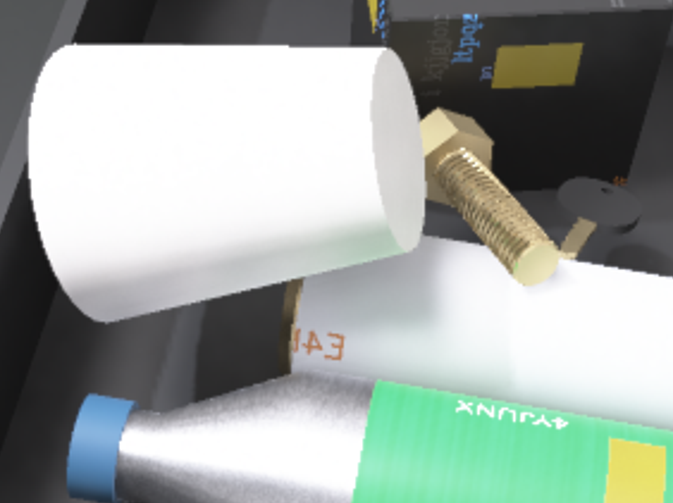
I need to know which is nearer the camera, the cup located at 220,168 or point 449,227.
cup located at 220,168
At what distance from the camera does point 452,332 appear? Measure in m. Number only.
0.490
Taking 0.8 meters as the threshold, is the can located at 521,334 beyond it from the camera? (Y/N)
N
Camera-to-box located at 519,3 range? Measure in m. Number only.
0.516
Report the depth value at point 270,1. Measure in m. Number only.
0.635
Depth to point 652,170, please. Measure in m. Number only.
0.593
